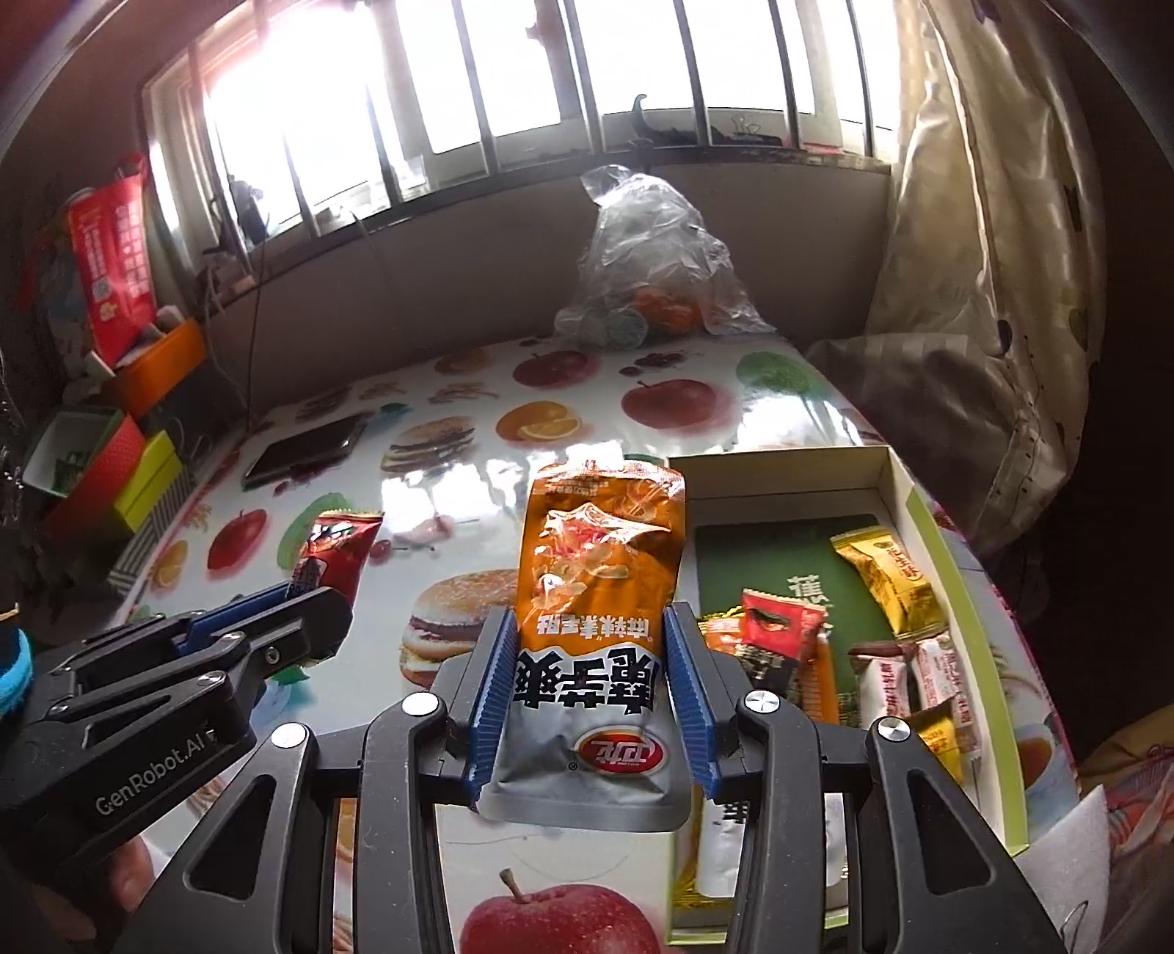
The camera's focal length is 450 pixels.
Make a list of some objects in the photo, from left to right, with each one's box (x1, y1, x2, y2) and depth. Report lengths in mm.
1. black smartphone: [242, 414, 369, 490]; 428 mm
2. clear plastic bag: [555, 165, 773, 349]; 410 mm
3. green cardboard box: [668, 445, 1028, 944]; 257 mm
4. red package: [742, 589, 826, 663]; 166 mm
5. yellow snack packet: [830, 525, 947, 638]; 172 mm

